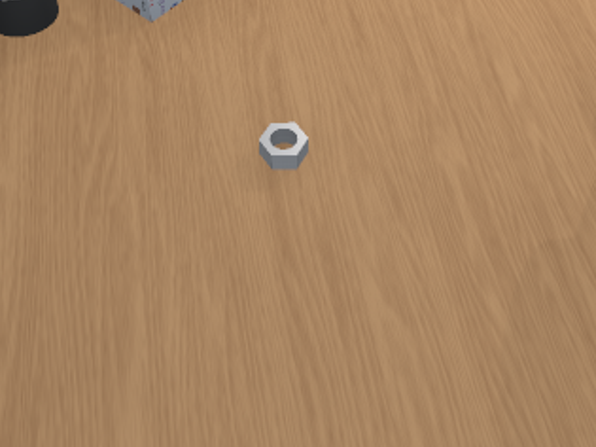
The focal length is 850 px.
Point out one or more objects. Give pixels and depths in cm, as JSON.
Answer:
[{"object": "nut", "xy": [279, 137], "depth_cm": 65.2}]

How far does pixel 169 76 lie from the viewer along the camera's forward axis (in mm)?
699

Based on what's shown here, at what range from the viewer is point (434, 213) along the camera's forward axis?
0.620m

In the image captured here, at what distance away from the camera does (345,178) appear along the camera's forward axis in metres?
0.638

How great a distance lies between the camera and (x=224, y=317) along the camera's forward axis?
573 mm
